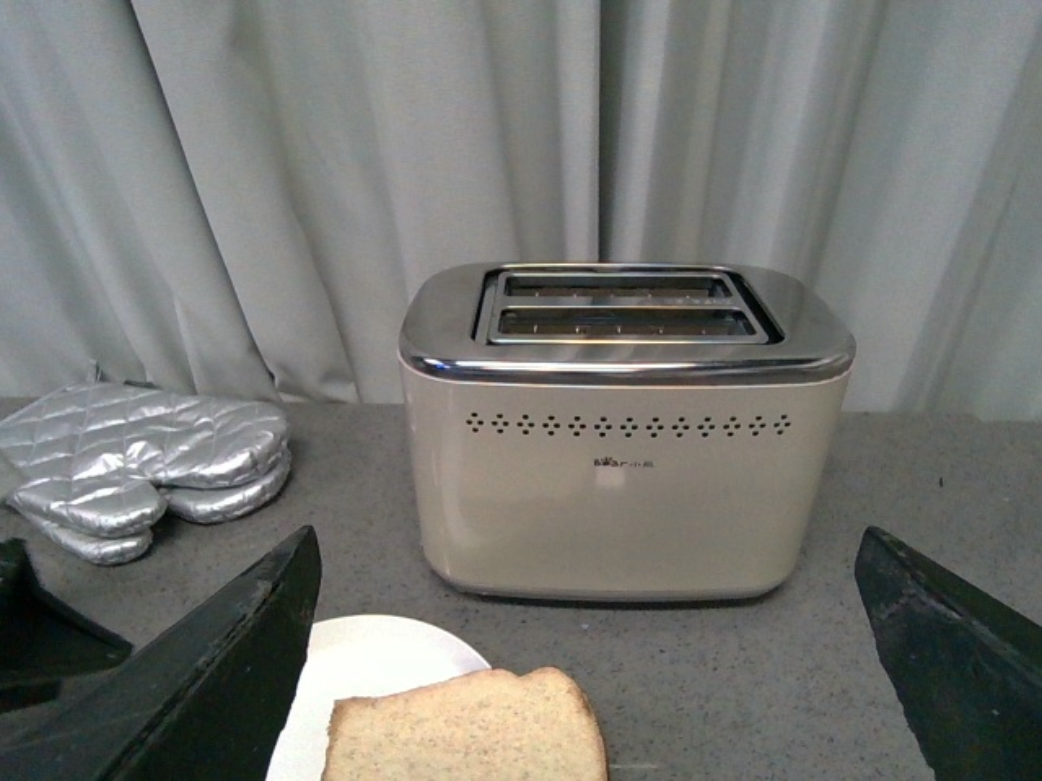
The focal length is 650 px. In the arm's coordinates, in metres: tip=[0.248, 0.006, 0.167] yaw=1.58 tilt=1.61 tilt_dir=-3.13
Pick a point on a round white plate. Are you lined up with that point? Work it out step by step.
Round white plate: at (360, 654)
Where the gripper would land if lowered vertically: below the image
Error right in the image ~ -0.108 m
Error up in the image ~ 0.185 m
Image right, in the arm's axes = (cos(yaw), sin(yaw)) = (cos(1.58), sin(1.58)) = (-0.009, 1.000)
Image up, in the arm's axes = (-sin(yaw), cos(yaw)) = (-1.000, -0.009)
Move = error right * image right + error up * image up = -0.108 * (-0.009, 1.000) + 0.185 * (-1.000, -0.009) = (-0.184, -0.110) m
New position = tip + move = (0.248, 0.006) + (-0.184, -0.110) = (0.064, -0.104) m
Length of the move = sqrt((-0.184)**2 + (-0.110)**2) = 0.214 m
Lined up (within 0.02 m)? 0.214 >= 0.02, so no
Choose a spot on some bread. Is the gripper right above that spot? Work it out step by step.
Bread: at (490, 724)
Where the gripper would land if lowered vertically: below the image
Error right in the image ~ -0.029 m
Error up in the image ~ 0.124 m
Image right, in the arm's axes = (cos(yaw), sin(yaw)) = (cos(1.58), sin(1.58)) = (-0.009, 1.000)
Image up, in the arm's axes = (-sin(yaw), cos(yaw)) = (-1.000, -0.009)
Move = error right * image right + error up * image up = -0.029 * (-0.009, 1.000) + 0.124 * (-1.000, -0.009) = (-0.124, -0.030) m
New position = tip + move = (0.248, 0.006) + (-0.124, -0.030) = (0.124, -0.024) m
Length of the move = sqrt((-0.124)**2 + (-0.030)**2) = 0.128 m
Lined up (within 0.02 m)? 0.128 >= 0.02, so no
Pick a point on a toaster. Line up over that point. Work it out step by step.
Toaster: at (624, 422)
Where the gripper would land if lowered vertically: below the image
Error right in the image ~ 0.041 m
Error up in the image ~ 0.207 m
Image right, in the arm's axes = (cos(yaw), sin(yaw)) = (cos(1.58), sin(1.58)) = (-0.009, 1.000)
Image up, in the arm's axes = (-sin(yaw), cos(yaw)) = (-1.000, -0.009)
Move = error right * image right + error up * image up = 0.041 * (-0.009, 1.000) + 0.207 * (-1.000, -0.009) = (-0.207, 0.039) m
New position = tip + move = (0.248, 0.006) + (-0.207, 0.039) = (0.041, 0.045) m
Length of the move = sqrt((-0.207)**2 + 0.039**2) = 0.211 m
Lined up already (within 0.02 m)? 0.211 >= 0.02, so no
